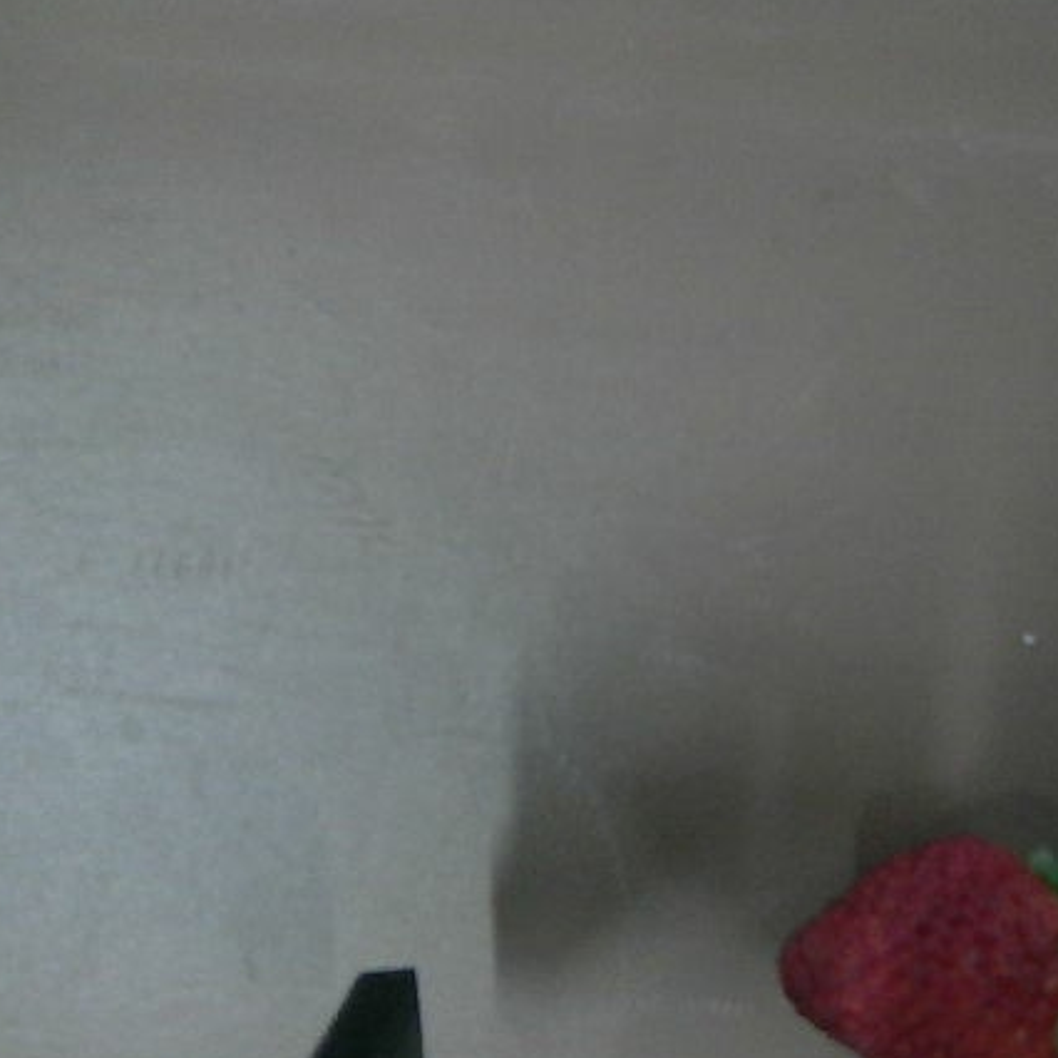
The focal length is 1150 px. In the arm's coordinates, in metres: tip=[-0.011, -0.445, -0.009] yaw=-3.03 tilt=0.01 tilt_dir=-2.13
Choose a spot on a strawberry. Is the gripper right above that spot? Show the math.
Strawberry: at (954, 967)
Spot straight below the gripper: (765, 990)
Gap right in the image ≈ 0.022 m
Gap up in the image ≈ 0.012 m
Image right, in the arm's axes = (cos(yaw), sin(yaw)) = (cos(-3.03), sin(-3.03)) = (-0.994, -0.111)
Image up, in the arm's axes = (-sin(yaw), cos(yaw)) = (0.111, -0.994)
Move = gap right · image right + gap up · image up = 0.022 · (-0.994, -0.111) + 0.012 · (0.111, -0.994) = (-0.021, -0.014) m
Goal = tip + move = (-0.011, -0.445) + (-0.021, -0.014) = (-0.032, -0.459) m
Distance to move = √((-0.021)² + (-0.014)²) = 0.025 m
Lined up (within 0.02 m)? 0.025 ≥ 0.02, so no
